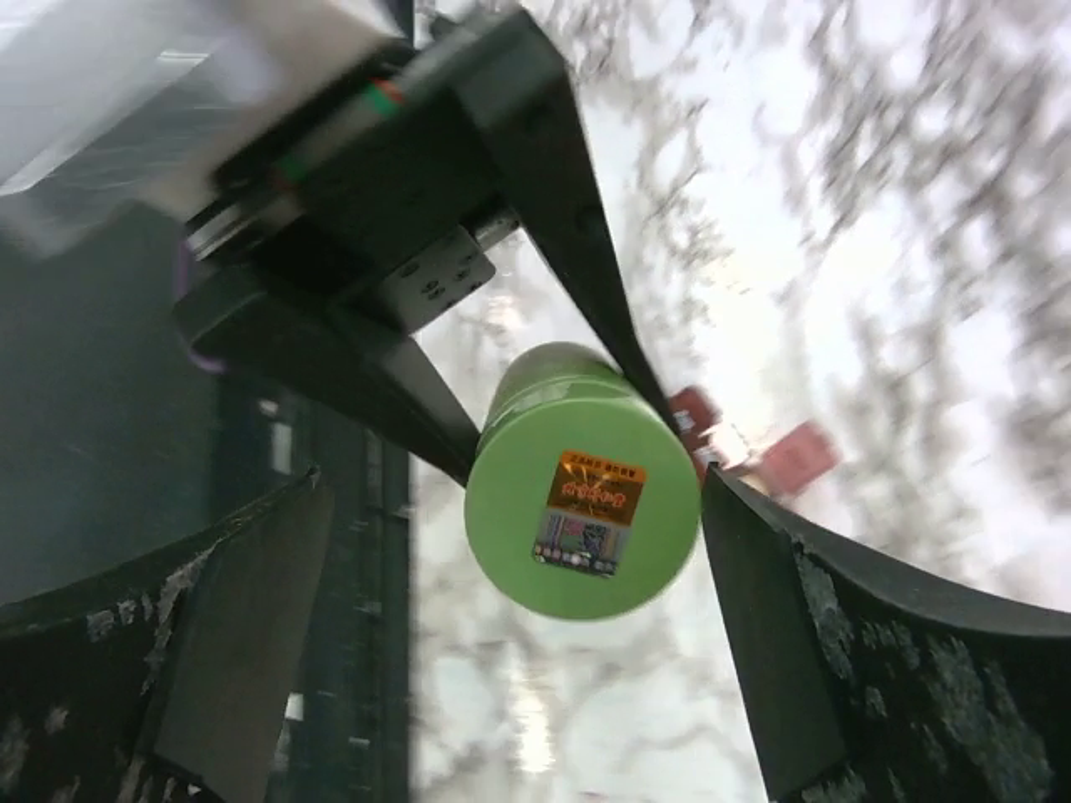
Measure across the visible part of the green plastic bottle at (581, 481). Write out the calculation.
Actual span ~ 4.8 cm
Endpoints: (488, 575), (652, 411)
Apparent span = sqrt((652 - 488)**2 + (575 - 411)**2) = 232 px
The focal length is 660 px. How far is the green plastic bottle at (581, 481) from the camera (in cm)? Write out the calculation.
Distance = focal length * actual span / apparent span = 660 * 4.8 / 232 = 13.7 cm
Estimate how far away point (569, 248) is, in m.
0.160
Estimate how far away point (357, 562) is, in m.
0.442
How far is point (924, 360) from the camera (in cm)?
38.7
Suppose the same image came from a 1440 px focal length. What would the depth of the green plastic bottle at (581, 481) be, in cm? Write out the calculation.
Distance = focal length * actual span / apparent span = 1440 * 4.8 / 232 = 29.8 cm
